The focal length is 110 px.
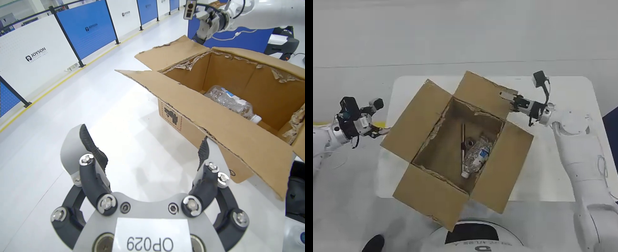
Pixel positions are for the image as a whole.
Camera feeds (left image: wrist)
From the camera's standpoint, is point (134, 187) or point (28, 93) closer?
point (134, 187)

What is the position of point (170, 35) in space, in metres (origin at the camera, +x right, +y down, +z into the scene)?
(0.632, -2.546, 3.050)

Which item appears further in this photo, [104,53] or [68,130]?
[104,53]

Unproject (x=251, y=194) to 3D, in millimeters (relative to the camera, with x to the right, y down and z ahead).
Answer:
(223, 142, 228)

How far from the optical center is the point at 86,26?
7.989 feet

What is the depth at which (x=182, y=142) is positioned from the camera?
34.0cm

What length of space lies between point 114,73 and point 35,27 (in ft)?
5.01

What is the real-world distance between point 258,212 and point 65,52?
11.013 feet

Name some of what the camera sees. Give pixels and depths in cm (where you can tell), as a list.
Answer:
- bottle [226,100]: 35.2 cm
- box [181,102]

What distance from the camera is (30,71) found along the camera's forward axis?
73.94 inches

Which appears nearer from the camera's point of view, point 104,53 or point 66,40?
point 66,40

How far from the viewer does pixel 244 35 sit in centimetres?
79.7

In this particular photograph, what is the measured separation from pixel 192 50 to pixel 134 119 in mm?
309

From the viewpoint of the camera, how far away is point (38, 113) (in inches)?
69.59

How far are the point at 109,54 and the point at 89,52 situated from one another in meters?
0.49

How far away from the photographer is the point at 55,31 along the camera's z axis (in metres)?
2.00

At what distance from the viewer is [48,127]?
4.878 ft

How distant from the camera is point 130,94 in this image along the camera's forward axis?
21.26 inches
